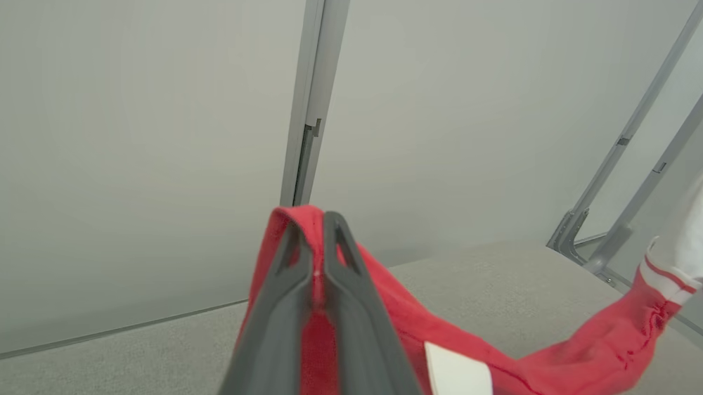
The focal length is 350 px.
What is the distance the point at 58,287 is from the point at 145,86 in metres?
0.367

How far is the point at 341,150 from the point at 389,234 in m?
0.288

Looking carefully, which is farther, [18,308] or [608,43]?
[608,43]

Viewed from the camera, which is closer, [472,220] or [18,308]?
[18,308]

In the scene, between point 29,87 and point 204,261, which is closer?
point 29,87

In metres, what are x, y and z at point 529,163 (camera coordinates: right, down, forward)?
(0.482, -0.092, 0.975)

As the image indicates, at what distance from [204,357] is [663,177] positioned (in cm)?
150.8

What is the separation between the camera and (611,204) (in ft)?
4.268

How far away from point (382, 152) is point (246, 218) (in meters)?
0.299

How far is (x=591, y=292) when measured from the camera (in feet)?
1.892

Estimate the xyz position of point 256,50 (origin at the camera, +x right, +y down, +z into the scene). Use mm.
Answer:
(-136, -212, 488)

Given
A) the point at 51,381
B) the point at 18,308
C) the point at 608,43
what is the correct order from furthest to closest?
the point at 608,43
the point at 18,308
the point at 51,381

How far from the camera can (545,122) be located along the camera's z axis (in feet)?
2.995

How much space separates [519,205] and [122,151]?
3.367 feet

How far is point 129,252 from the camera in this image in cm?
54.8

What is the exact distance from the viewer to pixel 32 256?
1.550ft

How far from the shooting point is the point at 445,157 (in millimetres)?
801

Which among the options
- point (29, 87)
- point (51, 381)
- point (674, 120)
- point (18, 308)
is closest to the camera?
point (51, 381)

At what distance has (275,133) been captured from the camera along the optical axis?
1.872ft

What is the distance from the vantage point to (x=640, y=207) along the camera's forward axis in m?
1.270

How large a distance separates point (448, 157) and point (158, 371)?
2.264 ft

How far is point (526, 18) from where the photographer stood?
703 millimetres

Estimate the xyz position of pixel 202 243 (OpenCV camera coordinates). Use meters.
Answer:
(-0.272, 0.084, 0.609)
